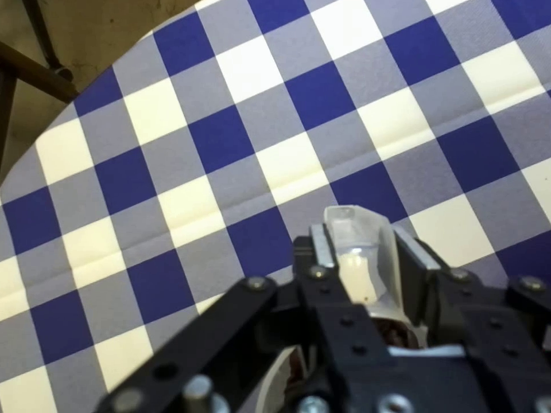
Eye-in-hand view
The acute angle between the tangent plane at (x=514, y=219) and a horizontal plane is 0°.
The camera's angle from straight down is 13°.
